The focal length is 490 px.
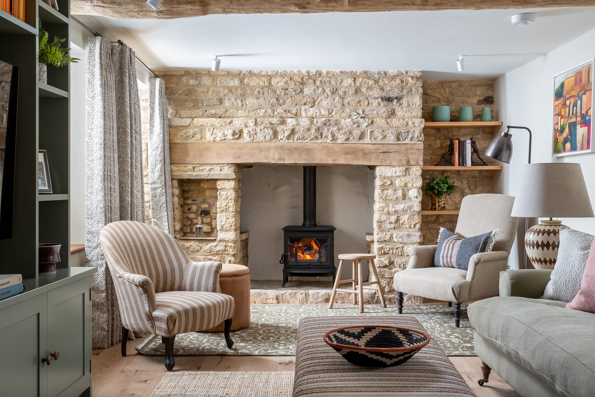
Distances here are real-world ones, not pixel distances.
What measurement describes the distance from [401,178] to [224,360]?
2.66 metres

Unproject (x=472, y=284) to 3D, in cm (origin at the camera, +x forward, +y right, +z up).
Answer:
(373, 135, -66)

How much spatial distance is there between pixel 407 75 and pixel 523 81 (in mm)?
1084

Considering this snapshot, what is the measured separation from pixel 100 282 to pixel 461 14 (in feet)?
9.86

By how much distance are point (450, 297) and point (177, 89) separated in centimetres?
325

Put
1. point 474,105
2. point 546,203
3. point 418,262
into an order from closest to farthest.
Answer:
point 546,203 < point 418,262 < point 474,105

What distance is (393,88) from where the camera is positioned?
488 cm

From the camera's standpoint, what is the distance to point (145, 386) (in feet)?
8.71

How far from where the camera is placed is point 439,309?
4.47m

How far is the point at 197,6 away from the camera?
2.92 metres

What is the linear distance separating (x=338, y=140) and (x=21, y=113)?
10.4 ft

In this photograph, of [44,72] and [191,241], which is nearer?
[44,72]

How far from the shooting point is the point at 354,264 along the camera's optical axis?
15.4 feet

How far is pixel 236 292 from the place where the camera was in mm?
3650

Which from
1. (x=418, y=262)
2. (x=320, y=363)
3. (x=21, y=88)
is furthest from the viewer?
(x=418, y=262)

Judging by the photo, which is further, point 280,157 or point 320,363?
point 280,157

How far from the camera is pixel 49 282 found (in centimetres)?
210

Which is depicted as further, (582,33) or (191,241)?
(191,241)

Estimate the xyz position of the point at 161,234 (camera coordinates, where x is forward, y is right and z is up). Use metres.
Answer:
(3.58, -0.99, -0.26)

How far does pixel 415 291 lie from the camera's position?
4.00 m

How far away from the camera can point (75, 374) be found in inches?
90.2

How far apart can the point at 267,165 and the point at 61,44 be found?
3.06 m

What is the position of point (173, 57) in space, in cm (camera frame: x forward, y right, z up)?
(442, -111, 126)
